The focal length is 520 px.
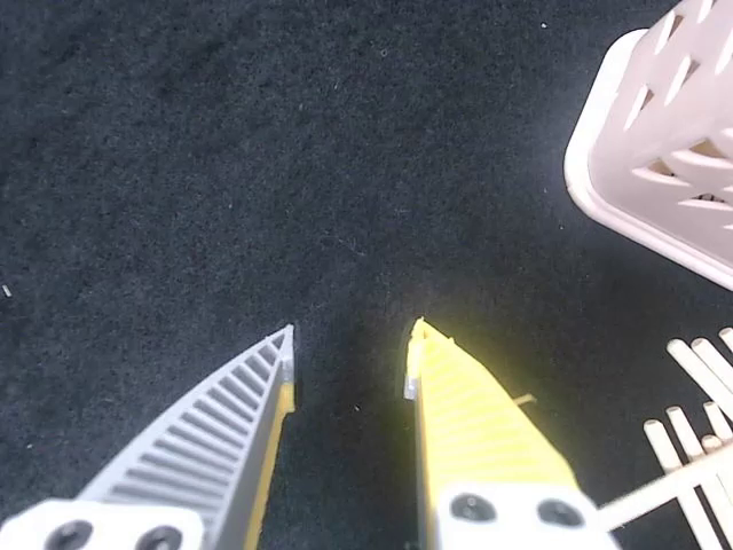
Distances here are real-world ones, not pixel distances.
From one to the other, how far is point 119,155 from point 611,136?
145 mm

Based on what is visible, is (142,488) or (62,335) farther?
(62,335)

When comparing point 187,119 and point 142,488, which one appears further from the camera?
point 187,119

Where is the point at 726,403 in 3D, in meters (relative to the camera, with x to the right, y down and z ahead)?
(0.120, 0.044, 0.167)

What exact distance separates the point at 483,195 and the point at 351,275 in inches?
1.98

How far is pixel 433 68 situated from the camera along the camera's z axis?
169 mm

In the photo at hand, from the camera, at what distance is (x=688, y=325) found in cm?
17.1

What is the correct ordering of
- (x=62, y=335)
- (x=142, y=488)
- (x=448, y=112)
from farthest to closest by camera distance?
(x=448, y=112), (x=62, y=335), (x=142, y=488)

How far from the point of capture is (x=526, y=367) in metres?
0.162

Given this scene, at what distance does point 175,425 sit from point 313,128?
100 mm

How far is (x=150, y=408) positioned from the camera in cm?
14.5

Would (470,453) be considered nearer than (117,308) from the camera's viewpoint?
Yes

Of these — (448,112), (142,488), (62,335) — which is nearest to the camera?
(142,488)

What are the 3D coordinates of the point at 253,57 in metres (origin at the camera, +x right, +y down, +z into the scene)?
(-0.031, -0.064, 0.161)

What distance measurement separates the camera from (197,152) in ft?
0.508

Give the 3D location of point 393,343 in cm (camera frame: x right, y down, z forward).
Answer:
(1.2, 2.3, 15.7)

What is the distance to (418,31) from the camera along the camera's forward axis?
17.0cm

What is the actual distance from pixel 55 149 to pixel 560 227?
0.508 ft

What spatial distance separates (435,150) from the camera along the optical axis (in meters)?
0.166

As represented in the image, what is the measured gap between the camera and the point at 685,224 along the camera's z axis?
154 mm

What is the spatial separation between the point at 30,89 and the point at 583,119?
0.171 metres

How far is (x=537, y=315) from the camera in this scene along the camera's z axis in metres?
0.165

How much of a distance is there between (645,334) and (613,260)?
2.6cm
